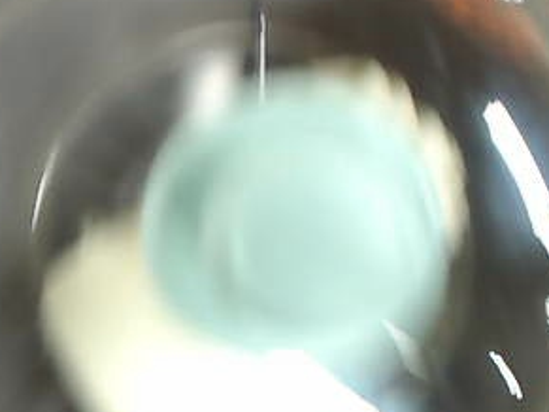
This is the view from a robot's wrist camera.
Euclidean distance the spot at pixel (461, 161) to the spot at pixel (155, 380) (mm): 77
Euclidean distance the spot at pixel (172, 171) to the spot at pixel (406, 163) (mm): 37
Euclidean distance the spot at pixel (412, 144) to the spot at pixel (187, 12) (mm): 60
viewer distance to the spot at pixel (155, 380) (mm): 173
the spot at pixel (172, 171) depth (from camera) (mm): 135
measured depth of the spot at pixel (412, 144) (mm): 149
